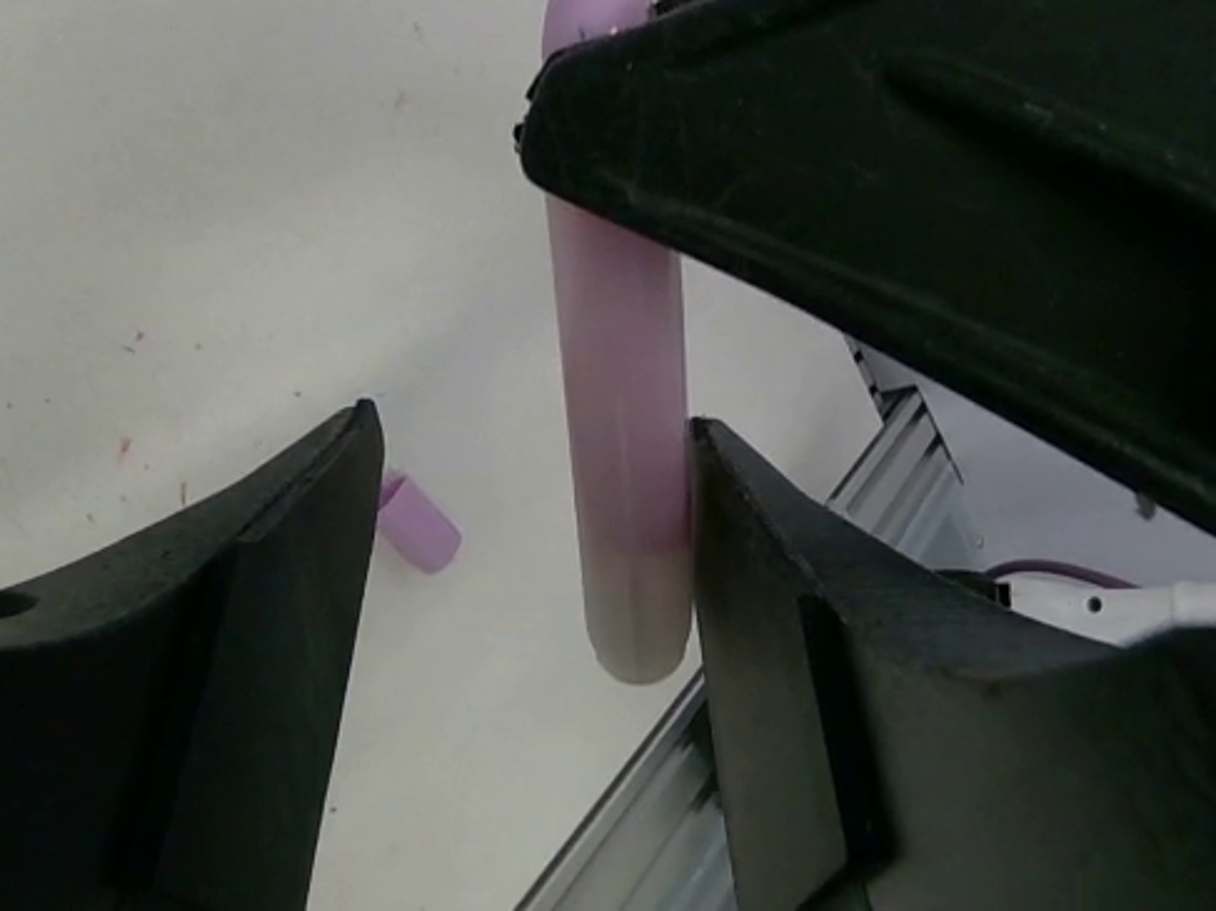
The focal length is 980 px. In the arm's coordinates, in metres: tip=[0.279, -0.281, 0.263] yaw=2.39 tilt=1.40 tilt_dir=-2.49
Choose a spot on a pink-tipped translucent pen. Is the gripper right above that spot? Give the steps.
Pink-tipped translucent pen: pixel (620, 310)
Going straight down, the gripper lands at: (531, 434)
Error right in the picture ≈ -0.020 m, ignoring height (the point only appears right of the landing spot because of the viewpoint)
Error up in the picture ≈ 0.001 m
Picture right, in the arm's axes = (cos(yaw), sin(yaw)) = (cos(2.39), sin(2.39)) = (-0.731, 0.683)
Picture up, in the arm's axes = (-sin(yaw), cos(yaw)) = (-0.683, -0.731)
Move = error right × picture right + error up × picture up = -0.020 × (-0.731, 0.683) + 0.001 × (-0.683, -0.731) = (0.014, -0.014) m
Goal = tip + move = (0.279, -0.281) + (0.014, -0.014) = (0.293, -0.295) m
Distance to move = √(0.014² + (-0.014)²) = 0.01980 m
Lined up (within 0.02 m)? 0.01980 < 0.02, so yes
